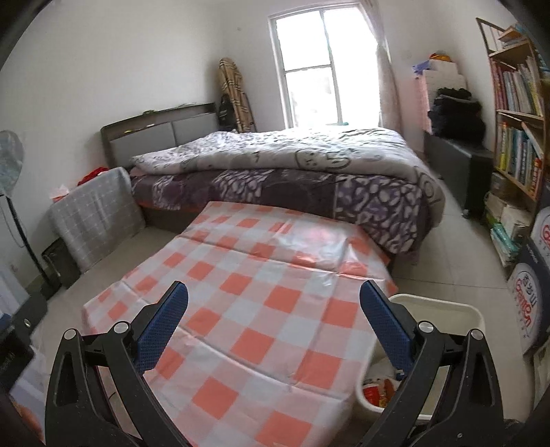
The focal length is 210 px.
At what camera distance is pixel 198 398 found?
0.219 metres

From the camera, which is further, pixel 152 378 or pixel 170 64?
pixel 170 64

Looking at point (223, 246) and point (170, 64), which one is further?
point (170, 64)

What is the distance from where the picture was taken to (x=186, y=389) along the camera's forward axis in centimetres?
23.2

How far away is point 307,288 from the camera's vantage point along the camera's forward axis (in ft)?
1.294

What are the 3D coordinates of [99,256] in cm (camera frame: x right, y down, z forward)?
(-121.0, 21.5, 108.0)

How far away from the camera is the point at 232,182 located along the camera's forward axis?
82.6cm

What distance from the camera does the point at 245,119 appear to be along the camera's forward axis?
2.597 meters

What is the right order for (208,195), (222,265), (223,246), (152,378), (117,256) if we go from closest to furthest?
(152,378) → (222,265) → (223,246) → (208,195) → (117,256)

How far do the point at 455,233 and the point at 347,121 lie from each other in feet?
6.590

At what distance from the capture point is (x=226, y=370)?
26.5 cm

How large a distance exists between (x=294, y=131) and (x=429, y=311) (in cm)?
176.9

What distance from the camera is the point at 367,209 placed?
575 mm

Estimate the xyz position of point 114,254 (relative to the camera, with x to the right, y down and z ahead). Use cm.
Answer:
(-108.9, 20.0, 113.0)

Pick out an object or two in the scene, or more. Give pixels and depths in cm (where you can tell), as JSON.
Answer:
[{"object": "bed", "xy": [275, 172], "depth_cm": 79.2}, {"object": "wooden bookshelf", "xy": [515, 113]}, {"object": "white waste bin", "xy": [443, 309], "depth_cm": 27.8}, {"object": "pale tiled floor", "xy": [443, 247], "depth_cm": 74.5}, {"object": "trash", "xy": [376, 392]}, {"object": "bright window", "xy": [322, 65]}]

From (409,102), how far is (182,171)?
235.4cm

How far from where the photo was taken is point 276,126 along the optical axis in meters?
2.688

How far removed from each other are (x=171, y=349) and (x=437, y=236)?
1127 mm
